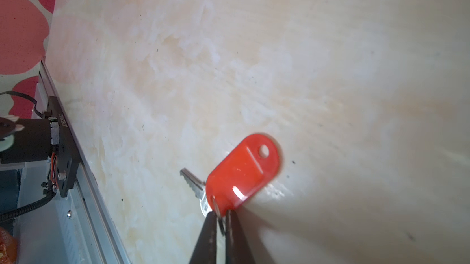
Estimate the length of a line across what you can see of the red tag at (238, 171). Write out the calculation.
Actual size ≈ 2.2 cm
Opposite edges: (225, 158), (257, 190)
Size in the image = √((257 - 225)² + (190 - 158)²) = 45 px
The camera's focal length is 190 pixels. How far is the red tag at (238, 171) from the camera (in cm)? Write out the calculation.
Distance = focal length × actual size / size in the image = 190 × 2.2 / 45 = 9.3 cm
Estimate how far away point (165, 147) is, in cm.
14.0
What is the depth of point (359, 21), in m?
0.07
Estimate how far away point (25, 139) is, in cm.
26.8
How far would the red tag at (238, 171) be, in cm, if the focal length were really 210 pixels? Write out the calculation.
Distance = focal length × actual size / size in the image = 210 × 2.2 / 45 = 10.3 cm
